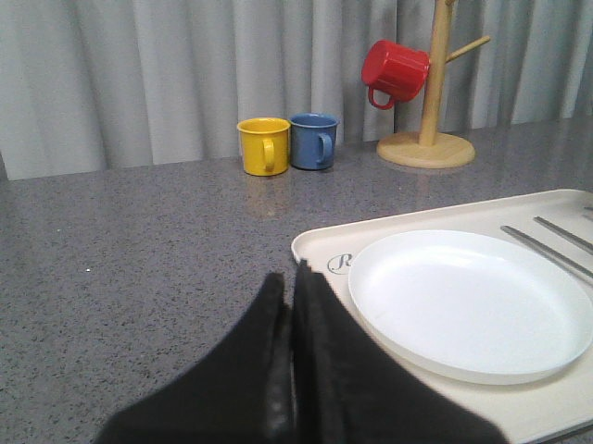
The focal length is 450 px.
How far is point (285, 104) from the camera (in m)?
0.73
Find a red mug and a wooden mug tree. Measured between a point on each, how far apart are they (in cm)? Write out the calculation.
Red mug: pixel (394, 68), depth ~ 61.9 cm
Wooden mug tree: pixel (427, 148), depth ~ 71.0 cm
Offset in the image plane ~ 12.1 cm
Depth offset = 71.0 - 61.9 = 9.1 cm
Total distance = sqrt(offset in the image plane**2 + depth offset**2) = sqrt(12.1**2 + 9.1**2) = 15.1 cm
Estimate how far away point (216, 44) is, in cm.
66.4
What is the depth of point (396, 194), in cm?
58.2
